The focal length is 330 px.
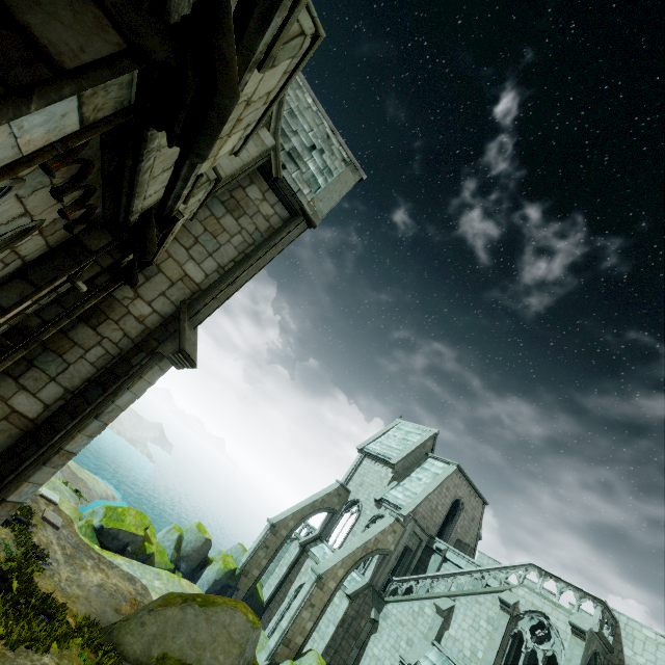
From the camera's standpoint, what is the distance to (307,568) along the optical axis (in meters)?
26.6

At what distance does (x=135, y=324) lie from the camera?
8156 millimetres

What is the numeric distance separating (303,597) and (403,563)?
898cm

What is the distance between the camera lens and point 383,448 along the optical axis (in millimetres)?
32406

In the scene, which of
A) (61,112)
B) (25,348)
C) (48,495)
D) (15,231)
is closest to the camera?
(61,112)

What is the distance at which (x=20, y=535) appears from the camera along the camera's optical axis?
13.4 m

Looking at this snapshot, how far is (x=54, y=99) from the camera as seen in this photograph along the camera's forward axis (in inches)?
55.5

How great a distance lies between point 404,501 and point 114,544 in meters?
19.9

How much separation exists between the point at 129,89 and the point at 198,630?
18.3 m

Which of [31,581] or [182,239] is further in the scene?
[31,581]

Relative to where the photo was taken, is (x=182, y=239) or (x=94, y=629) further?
(x=94, y=629)

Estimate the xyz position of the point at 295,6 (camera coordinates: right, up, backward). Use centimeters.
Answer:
(-26, 229, -234)

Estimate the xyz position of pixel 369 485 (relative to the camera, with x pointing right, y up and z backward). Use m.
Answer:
(3.34, -13.86, -30.08)

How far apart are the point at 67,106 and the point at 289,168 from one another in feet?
33.3

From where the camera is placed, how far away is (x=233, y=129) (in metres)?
4.02

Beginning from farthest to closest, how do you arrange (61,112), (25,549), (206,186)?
(25,549)
(206,186)
(61,112)

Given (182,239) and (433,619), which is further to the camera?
(433,619)

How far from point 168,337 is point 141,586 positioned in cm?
1756

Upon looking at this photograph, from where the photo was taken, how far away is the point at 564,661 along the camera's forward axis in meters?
15.8

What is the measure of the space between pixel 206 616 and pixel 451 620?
14644 millimetres

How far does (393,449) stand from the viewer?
1252 inches

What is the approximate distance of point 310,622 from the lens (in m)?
20.4

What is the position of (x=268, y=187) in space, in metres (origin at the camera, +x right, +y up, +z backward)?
(-1.96, 4.44, -10.20)
